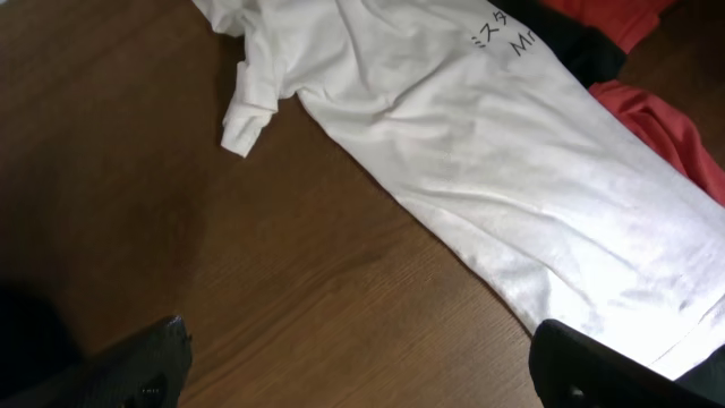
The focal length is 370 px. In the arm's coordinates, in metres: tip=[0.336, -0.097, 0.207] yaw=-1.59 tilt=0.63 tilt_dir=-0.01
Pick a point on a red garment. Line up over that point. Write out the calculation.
Red garment: at (660, 125)
Where the gripper would land: (362, 296)
Gap right in the image ≈ 0.253 m
Gap up in the image ≈ 0.143 m
Image right, in the arm's axes = (cos(yaw), sin(yaw)) = (cos(-1.59), sin(-1.59)) = (-0.019, -1.000)
Image up, in the arm's axes = (-sin(yaw), cos(yaw)) = (1.000, -0.019)
Move = gap right × image right + gap up × image up = 0.253 × (-0.019, -1.000) + 0.143 × (1.000, -0.019) = (0.138, -0.256) m
Target = tip + move = (0.336, -0.097) + (0.138, -0.256) = (0.474, -0.353) m
Length of the move = √(0.138² + (-0.256)²) = 0.291 m
Lined up already (within 0.02 m)? 0.291 ≥ 0.02, so no
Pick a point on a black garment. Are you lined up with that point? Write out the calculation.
Black garment: at (590, 56)
Where the gripper would land: (362, 296)
Gap right in the image ≈ 0.196 m
Gap up in the image ≈ 0.203 m
Image right, in the arm's axes = (cos(yaw), sin(yaw)) = (cos(-1.59), sin(-1.59)) = (-0.019, -1.000)
Image up, in the arm's axes = (-sin(yaw), cos(yaw)) = (1.000, -0.019)
Move = gap right × image right + gap up × image up = 0.196 × (-0.019, -1.000) + 0.203 × (1.000, -0.019) = (0.199, -0.200) m
Target = tip + move = (0.336, -0.097) + (0.199, -0.200) = (0.535, -0.297) m
Length of the move = √(0.199² + (-0.200)²) = 0.282 m
Lined up (within 0.02 m)? 0.282 ≥ 0.02, so no
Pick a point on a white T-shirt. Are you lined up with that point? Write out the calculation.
White T-shirt: at (434, 86)
Where the gripper would land: (362, 296)
Gap right in the image ≈ 0.060 m
Gap up in the image ≈ 0.172 m
Image right, in the arm's axes = (cos(yaw), sin(yaw)) = (cos(-1.59), sin(-1.59)) = (-0.019, -1.000)
Image up, in the arm's axes = (-sin(yaw), cos(yaw)) = (1.000, -0.019)
Move = gap right × image right + gap up × image up = 0.060 × (-0.019, -1.000) + 0.172 × (1.000, -0.019) = (0.171, -0.063) m
Target = tip + move = (0.336, -0.097) + (0.171, -0.063) = (0.507, -0.160) m
Length of the move = √(0.171² + (-0.063)²) = 0.182 m
Lined up (within 0.02 m)? 0.182 ≥ 0.02, so no
